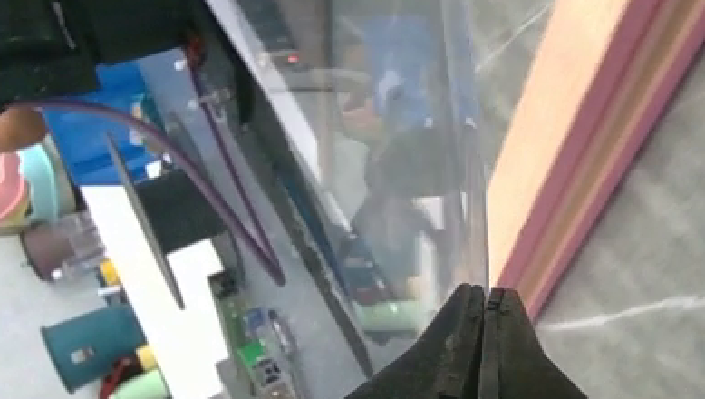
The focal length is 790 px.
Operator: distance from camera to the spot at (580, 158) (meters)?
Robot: 0.166m
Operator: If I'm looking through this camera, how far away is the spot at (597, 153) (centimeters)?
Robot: 16.7cm
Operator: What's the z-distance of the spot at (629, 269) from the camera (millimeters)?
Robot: 186mm
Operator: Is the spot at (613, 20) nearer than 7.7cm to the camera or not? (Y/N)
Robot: N
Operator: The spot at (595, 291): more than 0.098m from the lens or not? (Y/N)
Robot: Y
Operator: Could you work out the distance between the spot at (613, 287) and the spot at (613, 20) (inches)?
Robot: 3.6in
